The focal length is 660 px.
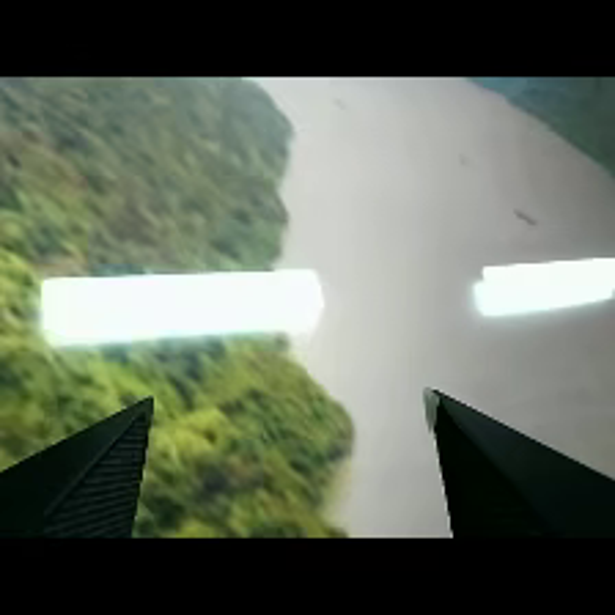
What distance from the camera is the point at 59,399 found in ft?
1.043

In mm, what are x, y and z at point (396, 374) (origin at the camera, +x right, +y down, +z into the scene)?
(70, 36, 421)

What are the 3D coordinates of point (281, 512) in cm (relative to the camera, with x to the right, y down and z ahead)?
(-0.3, 10.5, 35.5)

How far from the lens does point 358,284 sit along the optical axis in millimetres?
419

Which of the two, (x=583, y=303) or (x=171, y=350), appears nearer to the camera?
(x=171, y=350)

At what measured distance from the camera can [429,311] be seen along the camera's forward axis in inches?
17.54

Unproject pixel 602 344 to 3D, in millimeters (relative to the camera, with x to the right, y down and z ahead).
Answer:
(253, 21, 527)

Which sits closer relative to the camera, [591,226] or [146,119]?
[146,119]

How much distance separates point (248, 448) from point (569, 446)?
26.3cm

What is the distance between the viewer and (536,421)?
473 mm

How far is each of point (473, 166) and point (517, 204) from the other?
0.048m

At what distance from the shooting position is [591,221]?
0.543 metres

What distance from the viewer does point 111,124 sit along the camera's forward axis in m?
0.357

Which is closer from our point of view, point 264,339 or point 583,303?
point 264,339

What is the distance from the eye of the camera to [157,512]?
12.82 inches

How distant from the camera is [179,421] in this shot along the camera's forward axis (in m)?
0.343

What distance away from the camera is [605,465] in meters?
0.500

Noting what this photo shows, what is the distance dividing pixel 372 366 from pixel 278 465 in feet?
0.301

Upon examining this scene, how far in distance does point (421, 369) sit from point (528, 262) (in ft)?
0.462

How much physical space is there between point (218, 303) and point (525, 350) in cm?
24.5

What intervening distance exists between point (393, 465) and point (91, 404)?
186 millimetres
